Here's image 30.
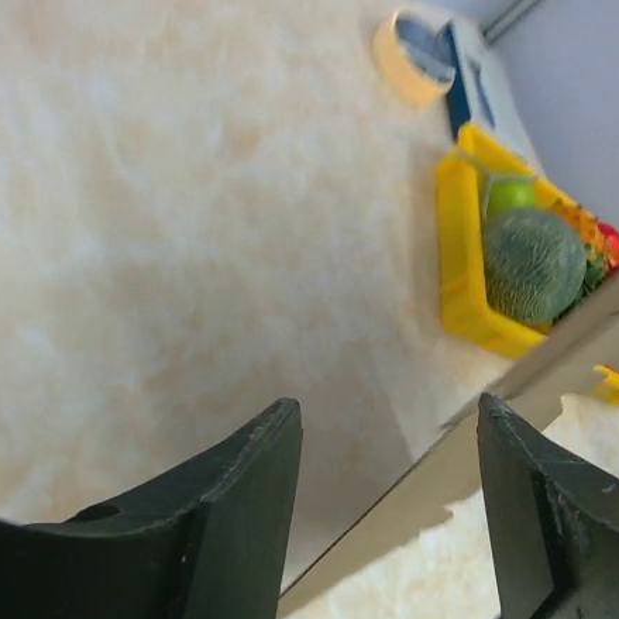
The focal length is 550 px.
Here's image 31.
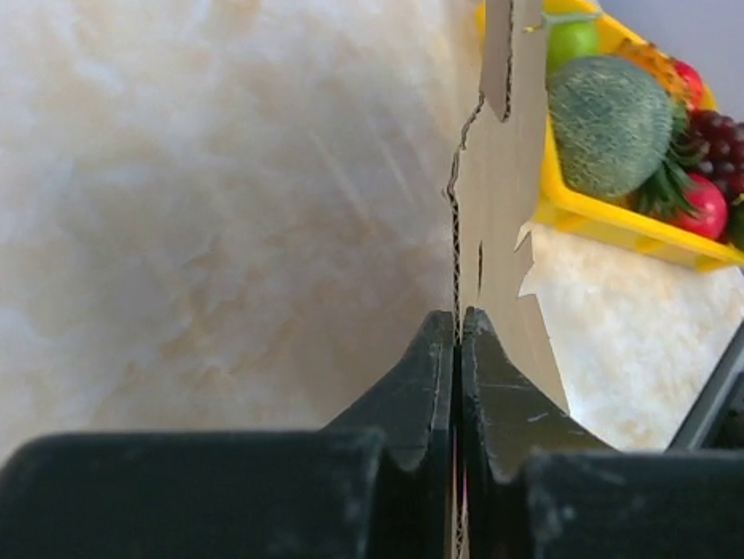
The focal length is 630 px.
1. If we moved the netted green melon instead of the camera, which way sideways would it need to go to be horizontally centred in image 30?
left
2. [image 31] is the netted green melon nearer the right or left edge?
right
